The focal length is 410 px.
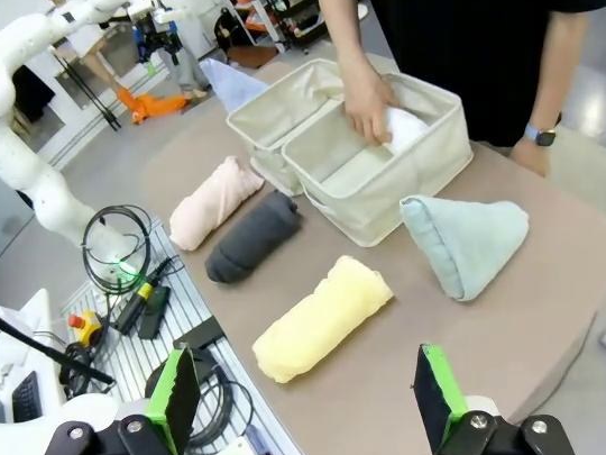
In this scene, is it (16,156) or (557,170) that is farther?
(557,170)

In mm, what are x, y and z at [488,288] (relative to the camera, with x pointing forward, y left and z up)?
(562, -278, -90)

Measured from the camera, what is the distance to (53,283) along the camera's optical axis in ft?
9.238

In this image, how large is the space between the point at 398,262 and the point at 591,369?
0.996 metres

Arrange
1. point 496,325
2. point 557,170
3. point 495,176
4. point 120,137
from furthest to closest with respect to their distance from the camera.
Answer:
point 120,137, point 557,170, point 495,176, point 496,325

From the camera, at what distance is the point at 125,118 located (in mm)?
3951

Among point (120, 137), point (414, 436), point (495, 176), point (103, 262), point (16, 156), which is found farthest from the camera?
point (120, 137)

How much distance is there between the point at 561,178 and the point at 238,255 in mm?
1528

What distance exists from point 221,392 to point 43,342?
0.685 metres

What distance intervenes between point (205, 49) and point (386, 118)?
12.566 feet

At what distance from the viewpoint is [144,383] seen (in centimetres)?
90.6

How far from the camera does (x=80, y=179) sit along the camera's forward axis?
358.9 centimetres

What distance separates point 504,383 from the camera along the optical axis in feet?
1.554

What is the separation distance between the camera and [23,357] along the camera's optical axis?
1131 mm

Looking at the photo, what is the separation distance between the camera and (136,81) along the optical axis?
152.58 inches

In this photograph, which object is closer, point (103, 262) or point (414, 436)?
point (414, 436)

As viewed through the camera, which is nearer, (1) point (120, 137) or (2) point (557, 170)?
(2) point (557, 170)

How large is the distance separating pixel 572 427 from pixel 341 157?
3.679 feet

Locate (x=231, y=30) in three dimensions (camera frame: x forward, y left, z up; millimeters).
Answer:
(3529, 681, 1865)

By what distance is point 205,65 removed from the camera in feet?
3.500

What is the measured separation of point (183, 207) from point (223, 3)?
3.746 meters

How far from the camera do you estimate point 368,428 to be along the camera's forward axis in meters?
0.517

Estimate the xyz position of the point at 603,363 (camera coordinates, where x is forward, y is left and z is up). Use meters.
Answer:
(1.052, -1.011, -0.453)
